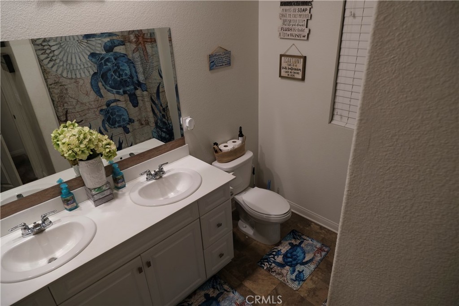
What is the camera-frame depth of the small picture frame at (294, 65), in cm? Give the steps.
Edge pixels: (279, 67), (305, 67)
Physical size across the line of sight ~ 23.5 cm
Size in pixels = 305 - 279 = 26 px
Focal length ~ 290 px
Distance from the camera = focal length * physical size / size in pixels = 290 * 23.5 / 26 = 262.1 cm
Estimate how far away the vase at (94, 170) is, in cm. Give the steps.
Edge pixels: (89, 159), (96, 187)
Physical size across the line of sight ~ 18.7 cm
Size in pixels = sqrt((96 - 89)**2 + (187 - 159)**2) = 29 px
Distance from the camera = focal length * physical size / size in pixels = 290 * 18.7 / 29 = 187.0 cm
